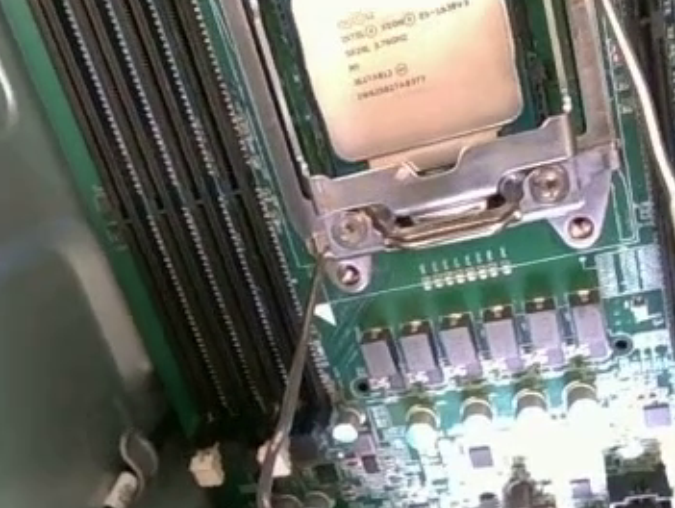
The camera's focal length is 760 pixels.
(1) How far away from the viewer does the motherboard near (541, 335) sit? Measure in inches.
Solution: 7 inches
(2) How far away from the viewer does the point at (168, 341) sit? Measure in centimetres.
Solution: 21 centimetres
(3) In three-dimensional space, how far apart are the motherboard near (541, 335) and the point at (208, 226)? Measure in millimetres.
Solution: 86 millimetres
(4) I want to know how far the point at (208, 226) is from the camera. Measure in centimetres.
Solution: 19 centimetres
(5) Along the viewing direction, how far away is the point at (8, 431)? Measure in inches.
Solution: 6 inches
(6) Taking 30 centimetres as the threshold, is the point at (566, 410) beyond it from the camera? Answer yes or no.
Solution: No
